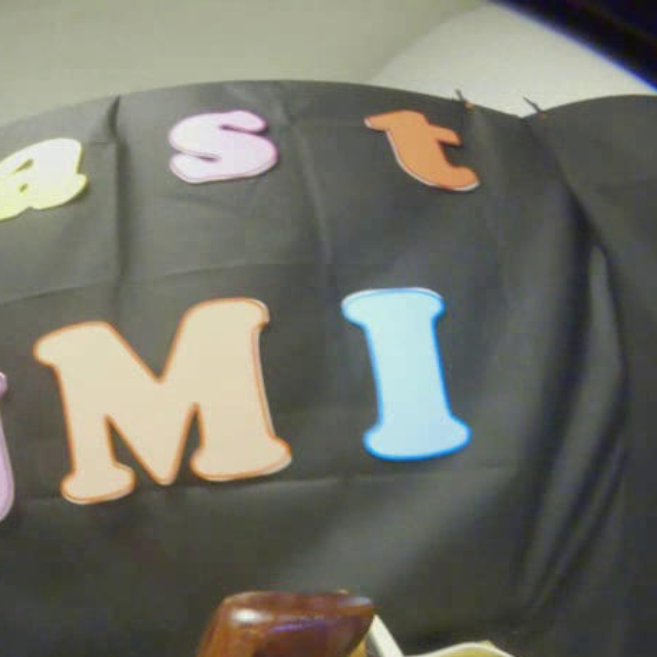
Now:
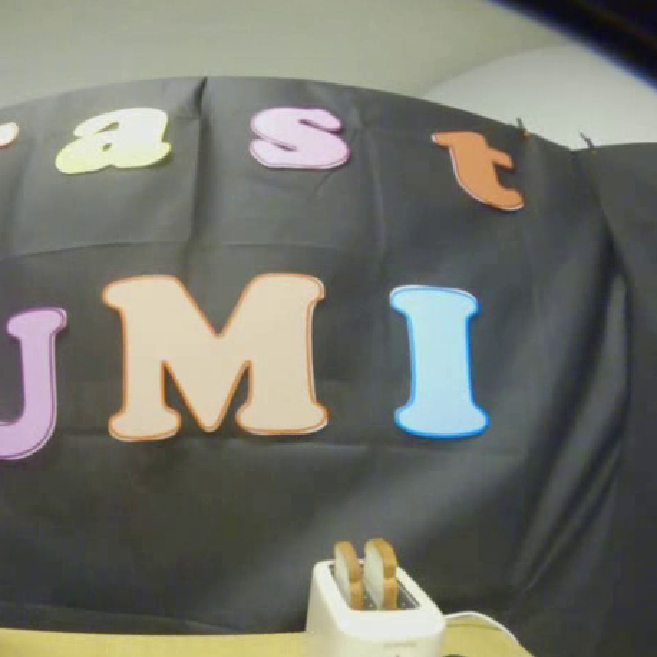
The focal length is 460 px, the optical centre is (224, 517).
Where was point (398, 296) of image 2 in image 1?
[351, 305]
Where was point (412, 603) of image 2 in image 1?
out of view
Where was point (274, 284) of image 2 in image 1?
[212, 314]
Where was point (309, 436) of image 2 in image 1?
[273, 476]
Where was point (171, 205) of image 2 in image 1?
[95, 243]
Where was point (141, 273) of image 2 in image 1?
[72, 322]
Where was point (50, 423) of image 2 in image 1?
[9, 490]
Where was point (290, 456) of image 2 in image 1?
[257, 499]
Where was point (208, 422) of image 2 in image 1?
[162, 474]
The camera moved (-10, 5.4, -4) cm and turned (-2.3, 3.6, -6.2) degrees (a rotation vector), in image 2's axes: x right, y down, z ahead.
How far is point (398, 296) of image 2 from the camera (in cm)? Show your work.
Match in image 1: (351, 305)
Lens distortion: too large to triangulate
Depth by eye ~ 67.6 cm
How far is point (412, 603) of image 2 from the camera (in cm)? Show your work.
Match in image 1: out of view, so can't triangulate
Depth by eye ~ 50.3 cm
